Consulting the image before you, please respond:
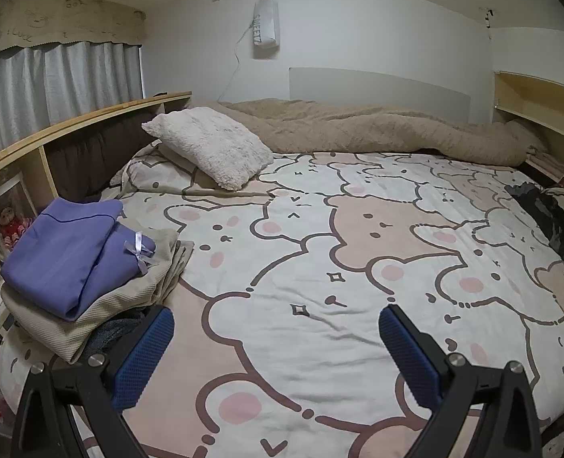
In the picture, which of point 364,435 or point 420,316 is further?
point 420,316

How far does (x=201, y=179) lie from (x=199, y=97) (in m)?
0.802

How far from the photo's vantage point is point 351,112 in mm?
1046

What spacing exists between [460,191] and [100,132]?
1.239 metres

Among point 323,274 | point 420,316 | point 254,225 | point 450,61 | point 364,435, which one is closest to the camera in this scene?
point 364,435

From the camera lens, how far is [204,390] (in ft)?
0.762

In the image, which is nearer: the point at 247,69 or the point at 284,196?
the point at 284,196

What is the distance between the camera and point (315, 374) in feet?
0.848

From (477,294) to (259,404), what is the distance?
40.7cm

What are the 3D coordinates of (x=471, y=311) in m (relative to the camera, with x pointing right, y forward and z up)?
(0.320, 0.307, -0.133)

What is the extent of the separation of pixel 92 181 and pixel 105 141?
0.145 meters

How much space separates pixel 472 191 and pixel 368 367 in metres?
0.823

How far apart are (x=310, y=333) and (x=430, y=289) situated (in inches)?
8.93

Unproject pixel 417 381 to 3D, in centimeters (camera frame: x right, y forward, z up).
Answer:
(5.0, 6.7, -5.5)

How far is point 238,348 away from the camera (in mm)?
293

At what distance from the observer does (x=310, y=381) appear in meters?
0.251

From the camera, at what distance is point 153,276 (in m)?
0.282

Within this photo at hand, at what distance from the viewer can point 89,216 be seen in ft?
0.939

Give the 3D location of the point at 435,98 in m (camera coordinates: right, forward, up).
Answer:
(0.905, 1.102, 0.772)

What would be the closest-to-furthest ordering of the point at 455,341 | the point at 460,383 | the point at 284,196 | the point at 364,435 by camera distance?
the point at 460,383 → the point at 364,435 → the point at 455,341 → the point at 284,196

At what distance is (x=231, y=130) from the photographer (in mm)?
772

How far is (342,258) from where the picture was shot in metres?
0.456
